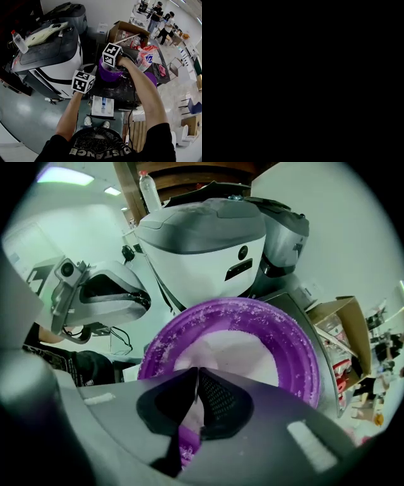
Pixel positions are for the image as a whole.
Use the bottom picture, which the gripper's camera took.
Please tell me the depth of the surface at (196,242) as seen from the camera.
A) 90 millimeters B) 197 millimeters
B
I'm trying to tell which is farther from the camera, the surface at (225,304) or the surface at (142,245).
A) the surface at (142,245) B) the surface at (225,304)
A
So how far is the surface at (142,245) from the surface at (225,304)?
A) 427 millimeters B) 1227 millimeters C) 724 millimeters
A
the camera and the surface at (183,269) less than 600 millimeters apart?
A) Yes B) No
A
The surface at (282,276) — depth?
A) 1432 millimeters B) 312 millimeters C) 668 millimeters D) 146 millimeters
C
